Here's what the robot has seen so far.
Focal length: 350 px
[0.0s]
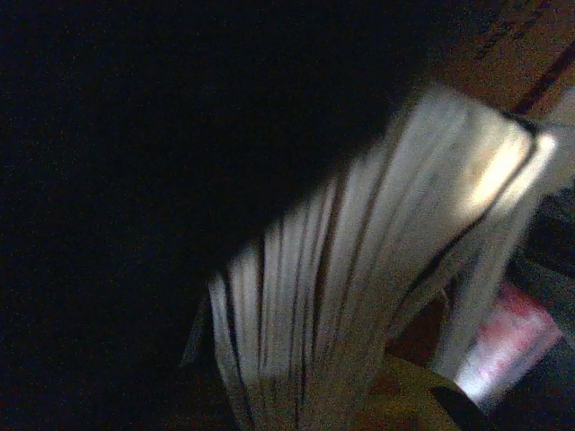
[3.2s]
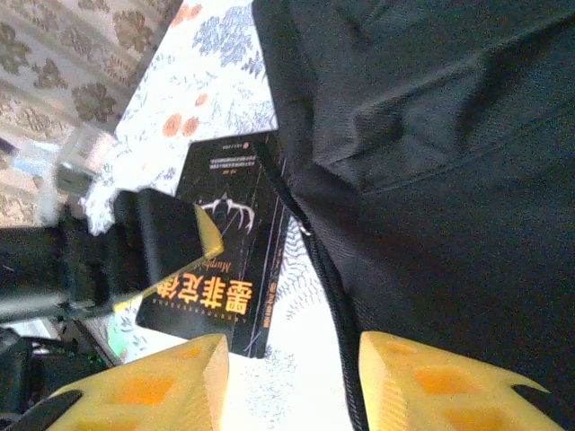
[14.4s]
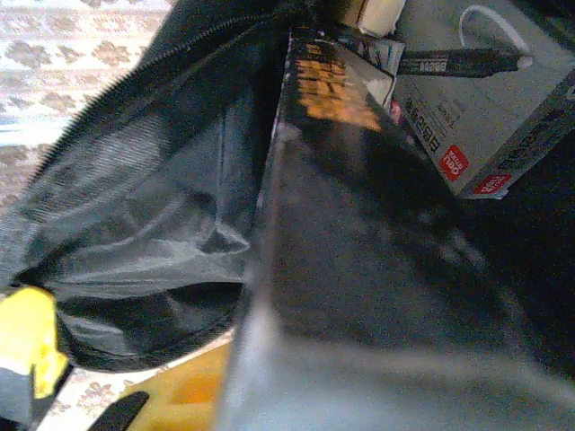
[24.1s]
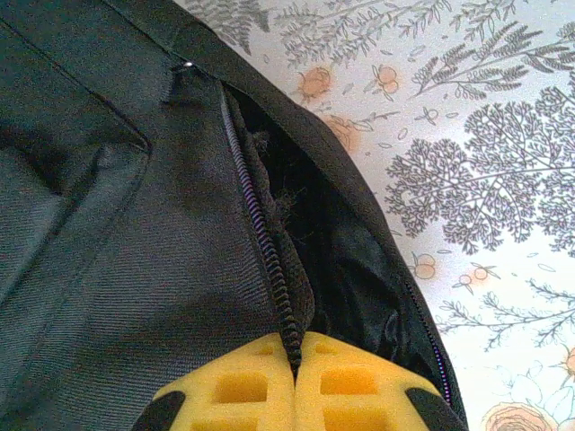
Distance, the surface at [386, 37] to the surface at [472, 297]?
16.4 cm
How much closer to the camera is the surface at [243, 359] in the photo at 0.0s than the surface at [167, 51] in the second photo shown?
48.2 cm
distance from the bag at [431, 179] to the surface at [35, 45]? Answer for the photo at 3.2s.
61.2 cm
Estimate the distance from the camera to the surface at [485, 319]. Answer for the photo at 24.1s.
20.0 cm
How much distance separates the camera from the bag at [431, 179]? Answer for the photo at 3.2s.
14.7 cm
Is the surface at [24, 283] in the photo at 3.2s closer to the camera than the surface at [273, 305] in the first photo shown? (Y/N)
N
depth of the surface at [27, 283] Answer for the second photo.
19.0 cm
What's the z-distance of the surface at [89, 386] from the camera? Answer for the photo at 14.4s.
69.7 cm
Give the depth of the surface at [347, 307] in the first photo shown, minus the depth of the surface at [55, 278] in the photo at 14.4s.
-11.7 cm
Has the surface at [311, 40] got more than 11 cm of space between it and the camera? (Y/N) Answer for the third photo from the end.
Y
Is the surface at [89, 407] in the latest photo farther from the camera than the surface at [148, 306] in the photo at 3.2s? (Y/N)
N
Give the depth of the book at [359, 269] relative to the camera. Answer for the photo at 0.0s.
5.9 cm
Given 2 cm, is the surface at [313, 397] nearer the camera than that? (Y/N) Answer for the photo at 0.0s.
N
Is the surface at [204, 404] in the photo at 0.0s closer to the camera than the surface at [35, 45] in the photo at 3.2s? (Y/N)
Y
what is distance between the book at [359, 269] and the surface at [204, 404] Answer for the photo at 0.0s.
3.5 cm
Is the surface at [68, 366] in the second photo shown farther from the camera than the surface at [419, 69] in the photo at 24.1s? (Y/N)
Y
